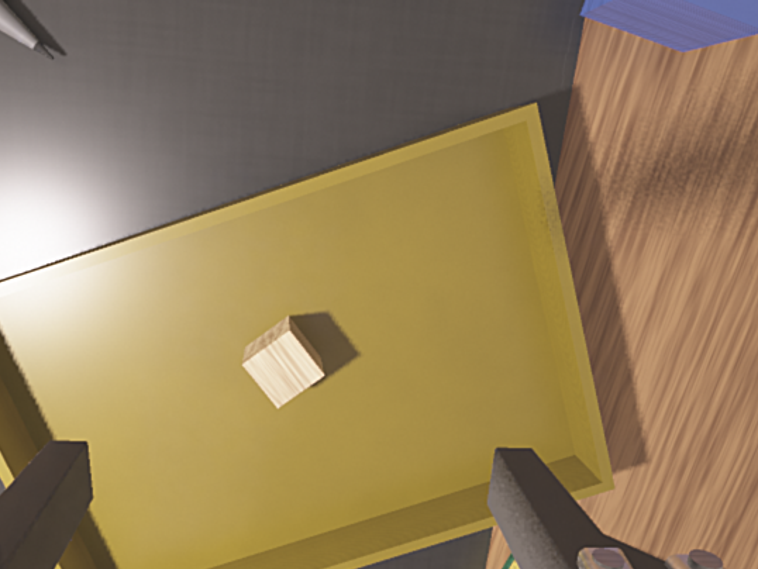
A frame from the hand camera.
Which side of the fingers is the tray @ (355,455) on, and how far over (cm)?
Right: 3.5 cm
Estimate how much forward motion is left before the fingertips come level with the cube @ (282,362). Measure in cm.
18.6 cm
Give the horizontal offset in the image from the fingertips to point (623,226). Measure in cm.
Right: 18.1 cm
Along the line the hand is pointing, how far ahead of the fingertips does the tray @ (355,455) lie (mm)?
215 mm
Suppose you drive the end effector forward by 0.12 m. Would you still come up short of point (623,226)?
Yes
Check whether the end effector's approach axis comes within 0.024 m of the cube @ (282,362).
No
